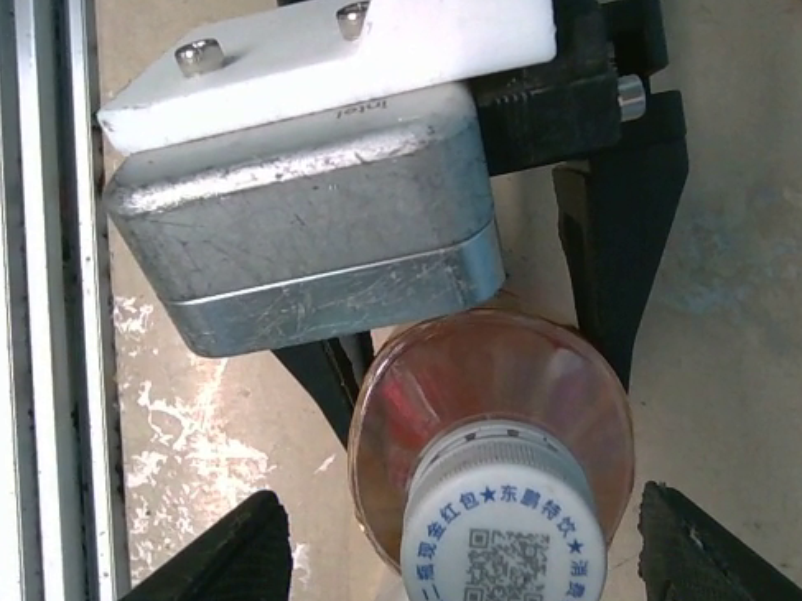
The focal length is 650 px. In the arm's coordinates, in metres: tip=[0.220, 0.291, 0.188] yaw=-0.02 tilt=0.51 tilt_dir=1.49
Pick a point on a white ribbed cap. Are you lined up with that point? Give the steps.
White ribbed cap: pixel (499, 542)
Going straight down, the gripper lands at: (464, 522)
Error right in the image ≈ 0.005 m
Error up in the image ≈ -0.001 m
Image right, in the arm's axes = (cos(yaw), sin(yaw)) = (cos(-0.02), sin(-0.02)) = (1.000, -0.020)
Image up, in the arm's axes = (-sin(yaw), cos(yaw)) = (0.020, 1.000)
Move = error right × image right + error up × image up = 0.005 × (1.000, -0.020) + (-0.001) × (0.020, 1.000) = (0.005, -0.001) m
Goal = tip + move = (0.220, 0.291) + (0.005, -0.001) = (0.225, 0.290) m
Length of the move = √(0.005² + (-0.001)²) = 0.005 m
Lined up (within 0.02 m)? 0.005 < 0.02, so yes
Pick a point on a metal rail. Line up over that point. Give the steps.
Metal rail: pixel (10, 239)
Going straight down, the gripper lands at: (464, 522)
Error right in the image ≈ -0.193 m
Error up in the image ≈ 0.067 m
Image right, in the arm's axes = (cos(yaw), sin(yaw)) = (cos(-0.02), sin(-0.02)) = (1.000, -0.020)
Image up, in the arm's axes = (-sin(yaw), cos(yaw)) = (0.020, 1.000)
Move = error right × image right + error up × image up = -0.193 × (1.000, -0.020) + 0.067 × (0.020, 1.000) = (-0.192, 0.071) m
Goal = tip + move = (0.220, 0.291) + (-0.192, 0.071) = (0.028, 0.362) m
Length of the move = √((-0.192)² + 0.071²) = 0.205 m
Lined up to begin with (within 0.02 m)? 0.205 ≥ 0.02, so no
